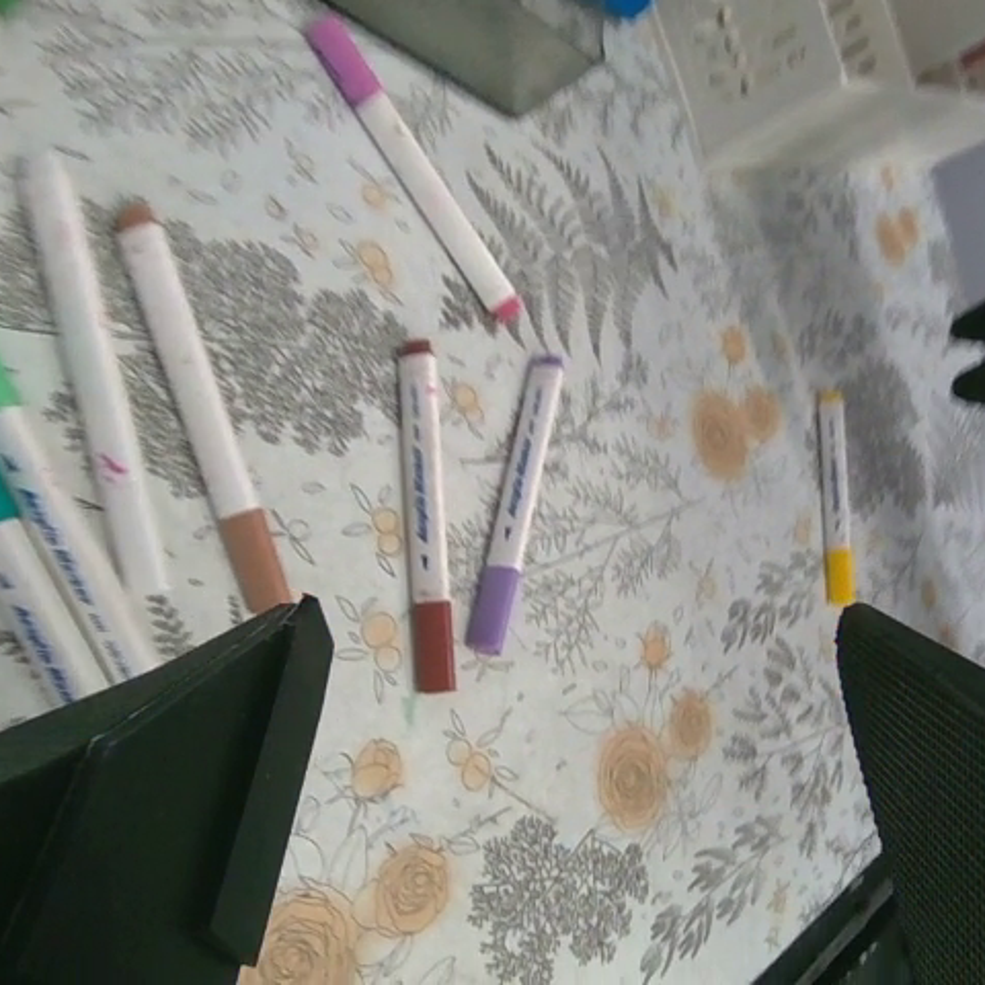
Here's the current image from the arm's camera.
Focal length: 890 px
the yellow marker offset from the jaw tips along pointing direction: 9.6 inches
the yellow marker horizontal side vs hand: Right
